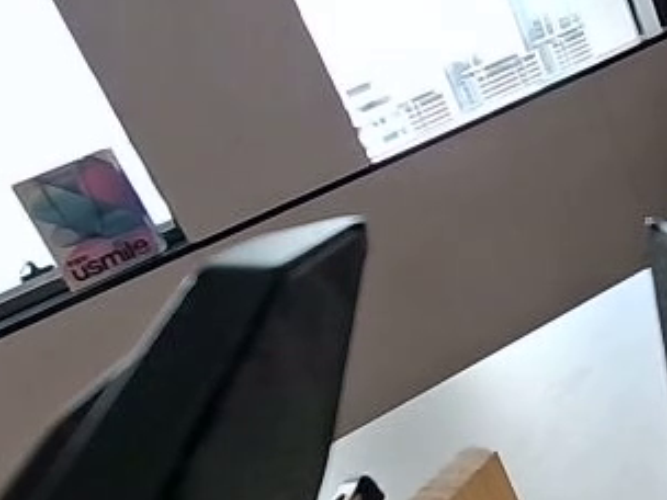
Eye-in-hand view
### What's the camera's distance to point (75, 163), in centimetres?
181 centimetres from the camera.

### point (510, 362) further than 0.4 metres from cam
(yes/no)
Yes

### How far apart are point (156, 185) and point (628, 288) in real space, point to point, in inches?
Looks like 50 inches.

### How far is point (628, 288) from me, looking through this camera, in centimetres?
Its depth is about 86 centimetres.

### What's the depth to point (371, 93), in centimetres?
It's about 194 centimetres away.

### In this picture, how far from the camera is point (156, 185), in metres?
1.80 metres or so.

